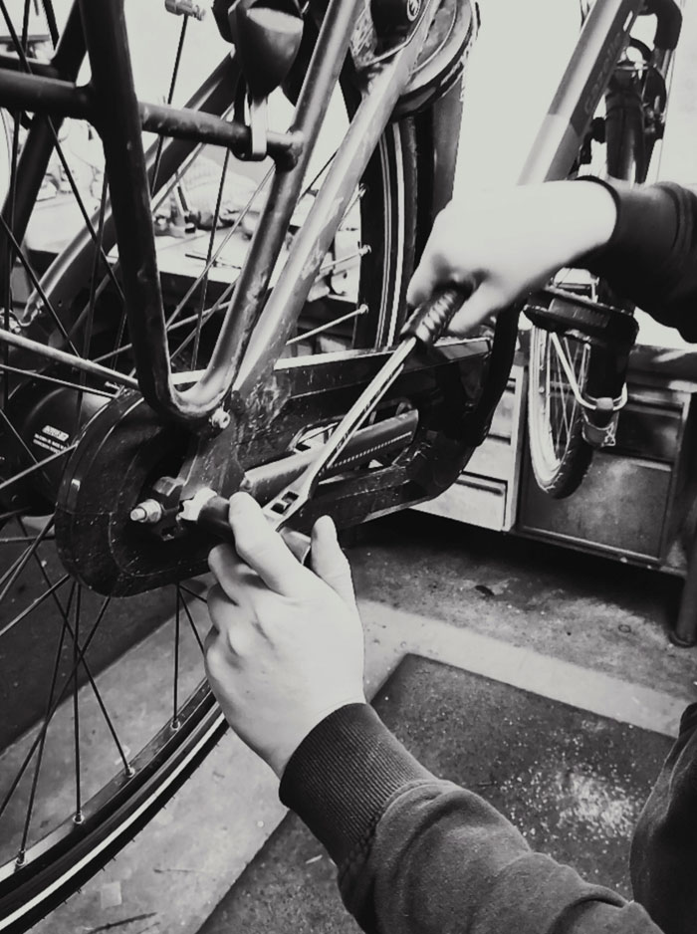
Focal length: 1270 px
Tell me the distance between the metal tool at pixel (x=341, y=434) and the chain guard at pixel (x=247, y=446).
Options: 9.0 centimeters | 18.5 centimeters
9.0 centimeters

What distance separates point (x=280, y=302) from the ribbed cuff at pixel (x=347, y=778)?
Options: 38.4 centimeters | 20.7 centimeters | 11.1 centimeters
38.4 centimeters

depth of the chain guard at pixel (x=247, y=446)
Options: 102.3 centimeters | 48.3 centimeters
102.3 centimeters

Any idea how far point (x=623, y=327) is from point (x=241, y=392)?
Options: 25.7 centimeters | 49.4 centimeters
49.4 centimeters

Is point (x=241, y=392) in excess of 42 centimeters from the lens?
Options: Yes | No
Yes

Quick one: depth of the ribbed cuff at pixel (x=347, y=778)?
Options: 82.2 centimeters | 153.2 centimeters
82.2 centimeters

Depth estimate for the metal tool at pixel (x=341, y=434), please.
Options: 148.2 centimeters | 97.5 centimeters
97.5 centimeters

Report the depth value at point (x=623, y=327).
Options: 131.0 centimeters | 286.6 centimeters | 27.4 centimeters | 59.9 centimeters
131.0 centimeters

